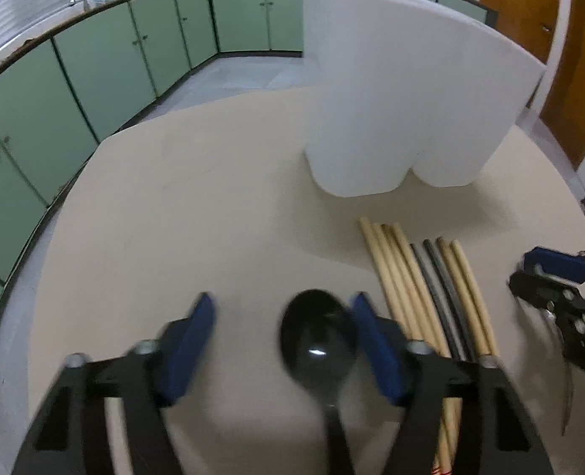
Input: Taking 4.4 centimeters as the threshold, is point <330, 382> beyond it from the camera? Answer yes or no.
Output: yes
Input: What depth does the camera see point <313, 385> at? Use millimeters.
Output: 95 millimeters
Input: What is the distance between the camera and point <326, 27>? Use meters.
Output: 0.076 meters
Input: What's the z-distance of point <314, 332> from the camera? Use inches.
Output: 4.2 inches
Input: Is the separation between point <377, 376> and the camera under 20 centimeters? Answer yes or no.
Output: yes
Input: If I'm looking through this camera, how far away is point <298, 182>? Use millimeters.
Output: 159 millimeters
